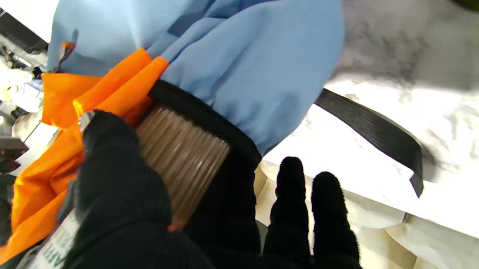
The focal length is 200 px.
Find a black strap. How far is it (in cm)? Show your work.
Pixel: (374, 128)
Opposite edges: (334, 92), (422, 173)
Span in pixels = √((422 − 334)² + (173 − 92)²) = 120 px
Real span ≈ 11.8 cm
Depth = focal length × real span ÷ span in pixels = 200 × 11.8 ÷ 120 = 19.7 cm
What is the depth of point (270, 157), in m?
0.493
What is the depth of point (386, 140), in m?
0.188
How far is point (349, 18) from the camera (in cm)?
13.0
